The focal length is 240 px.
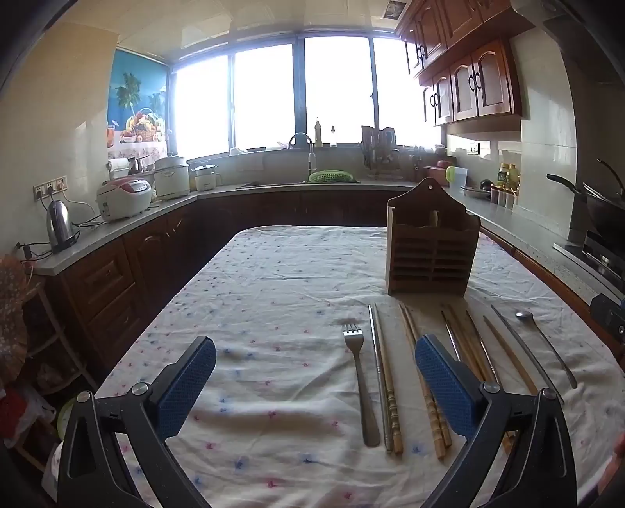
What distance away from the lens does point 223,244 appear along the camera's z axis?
1.574 meters

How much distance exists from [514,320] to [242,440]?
0.406m

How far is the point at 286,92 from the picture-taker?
5.692 feet

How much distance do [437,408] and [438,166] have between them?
6.077ft

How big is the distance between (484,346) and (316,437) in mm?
237

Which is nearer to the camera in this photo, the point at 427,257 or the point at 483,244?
the point at 427,257

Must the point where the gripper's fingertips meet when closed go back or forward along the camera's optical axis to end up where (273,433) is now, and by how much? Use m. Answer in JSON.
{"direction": "forward", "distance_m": 0.043}

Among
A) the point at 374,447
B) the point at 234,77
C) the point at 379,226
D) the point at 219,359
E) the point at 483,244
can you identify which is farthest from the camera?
the point at 234,77

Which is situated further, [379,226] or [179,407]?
[379,226]

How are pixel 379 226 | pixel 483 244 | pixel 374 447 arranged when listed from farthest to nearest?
pixel 379 226, pixel 483 244, pixel 374 447

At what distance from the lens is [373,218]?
144.3cm

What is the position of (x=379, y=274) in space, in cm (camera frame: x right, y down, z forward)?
(11.8, 1.4, 44.5)

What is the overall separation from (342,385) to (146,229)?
47.26 inches

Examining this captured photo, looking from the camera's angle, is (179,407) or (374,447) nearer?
(179,407)

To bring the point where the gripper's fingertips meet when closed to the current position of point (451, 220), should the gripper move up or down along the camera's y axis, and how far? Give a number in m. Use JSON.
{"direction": "up", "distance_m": 0.115}

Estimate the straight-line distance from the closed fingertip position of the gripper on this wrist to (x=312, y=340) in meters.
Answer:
0.171

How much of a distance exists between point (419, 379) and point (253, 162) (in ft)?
6.541

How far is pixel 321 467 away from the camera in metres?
0.144

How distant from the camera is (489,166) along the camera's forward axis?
1.209 meters

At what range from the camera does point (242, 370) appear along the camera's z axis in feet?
0.804

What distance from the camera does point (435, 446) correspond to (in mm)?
147

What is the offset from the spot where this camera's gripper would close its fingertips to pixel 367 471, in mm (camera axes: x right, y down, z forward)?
(41, 128, 7)

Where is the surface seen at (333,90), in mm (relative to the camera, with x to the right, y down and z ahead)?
(149, -1570, 1701)

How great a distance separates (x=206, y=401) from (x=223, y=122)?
2369 mm

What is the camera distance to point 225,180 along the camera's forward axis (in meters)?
1.901

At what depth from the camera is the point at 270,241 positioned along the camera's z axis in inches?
25.14

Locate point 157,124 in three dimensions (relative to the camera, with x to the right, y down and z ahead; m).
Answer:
(-1.521, -1.373, 1.616)
